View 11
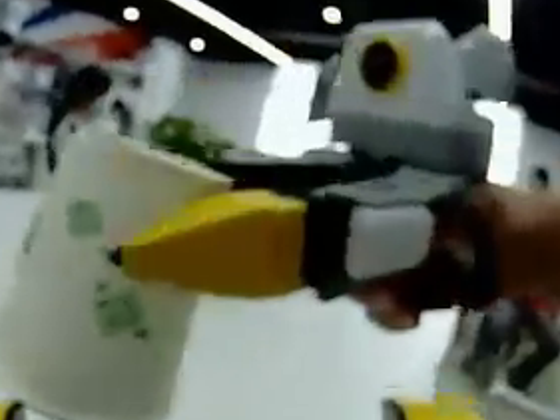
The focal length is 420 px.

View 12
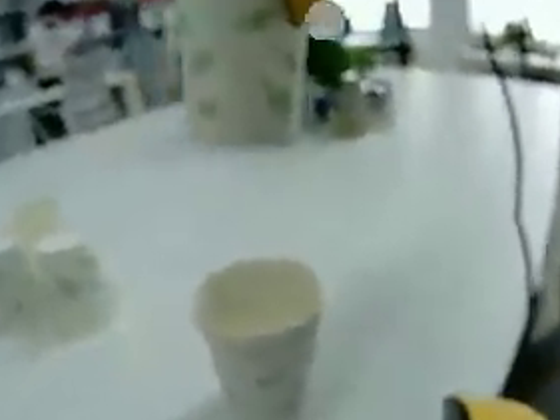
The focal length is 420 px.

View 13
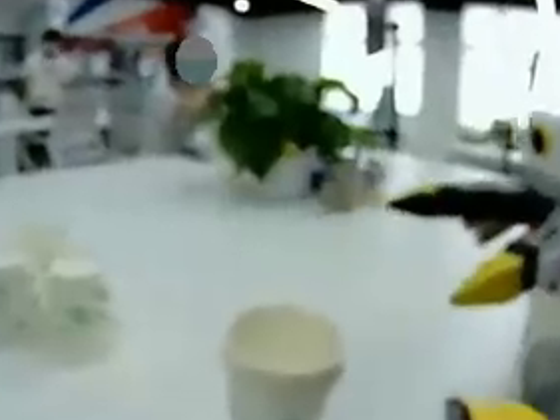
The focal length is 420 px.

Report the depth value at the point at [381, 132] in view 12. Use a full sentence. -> Along the camera's viewing axis, the point at [381, 132] in view 12 is 0.9 m out.
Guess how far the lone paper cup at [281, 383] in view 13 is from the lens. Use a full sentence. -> Relative to the camera, the lone paper cup at [281, 383] in view 13 sits at a depth of 0.2 m.
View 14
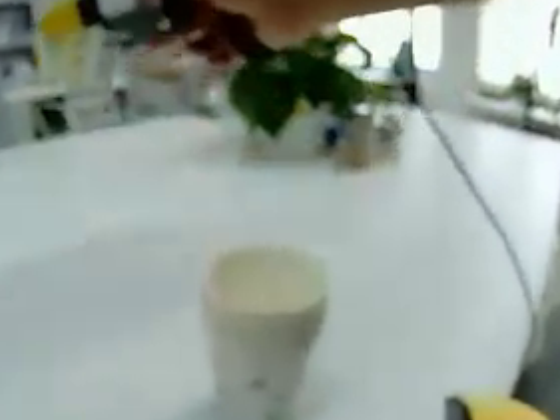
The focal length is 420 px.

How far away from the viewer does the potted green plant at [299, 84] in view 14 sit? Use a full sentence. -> The potted green plant at [299, 84] in view 14 is at a depth of 0.8 m.
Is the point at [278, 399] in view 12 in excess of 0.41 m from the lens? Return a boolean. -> False
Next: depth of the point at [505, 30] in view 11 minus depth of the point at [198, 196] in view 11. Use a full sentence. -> The point at [505, 30] in view 11 sits deeper in the scene than the point at [198, 196] in view 11, by 2.8 m.
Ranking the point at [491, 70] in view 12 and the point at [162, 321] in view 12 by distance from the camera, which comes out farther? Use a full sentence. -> Ranking the point at [491, 70] in view 12 and the point at [162, 321] in view 12 by depth, the farther comes out as the point at [491, 70] in view 12.
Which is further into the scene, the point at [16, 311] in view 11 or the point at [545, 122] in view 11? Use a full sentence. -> Ranking the point at [16, 311] in view 11 and the point at [545, 122] in view 11 by depth, the farther comes out as the point at [545, 122] in view 11.
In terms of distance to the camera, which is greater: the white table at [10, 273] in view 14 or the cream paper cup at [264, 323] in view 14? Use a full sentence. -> Between the white table at [10, 273] in view 14 and the cream paper cup at [264, 323] in view 14, the object deeper in the scene is the white table.
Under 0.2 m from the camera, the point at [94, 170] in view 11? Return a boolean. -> True
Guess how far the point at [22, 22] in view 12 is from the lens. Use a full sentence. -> Seen from the camera, the point at [22, 22] in view 12 lies at a depth of 4.1 m.
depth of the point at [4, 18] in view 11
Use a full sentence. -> The camera is separated from the point at [4, 18] in view 11 by 3.9 m.
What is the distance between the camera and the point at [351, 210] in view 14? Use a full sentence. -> The picture puts the point at [351, 210] in view 14 at a depth of 0.6 m.
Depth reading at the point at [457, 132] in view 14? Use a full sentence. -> Relative to the camera, the point at [457, 132] in view 14 sits at a depth of 1.4 m.
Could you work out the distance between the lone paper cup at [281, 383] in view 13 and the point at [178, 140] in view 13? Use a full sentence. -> Going straight from the lone paper cup at [281, 383] in view 13 to the point at [178, 140] in view 13 covers 1.5 m.
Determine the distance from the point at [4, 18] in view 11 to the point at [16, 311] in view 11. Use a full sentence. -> The point at [4, 18] in view 11 and the point at [16, 311] in view 11 sit about 5.5 m from each other.
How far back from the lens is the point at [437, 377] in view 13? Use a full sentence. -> The depth at the point at [437, 377] in view 13 is 0.4 m.
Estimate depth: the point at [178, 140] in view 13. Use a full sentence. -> Seen from the camera, the point at [178, 140] in view 13 lies at a depth of 1.6 m.
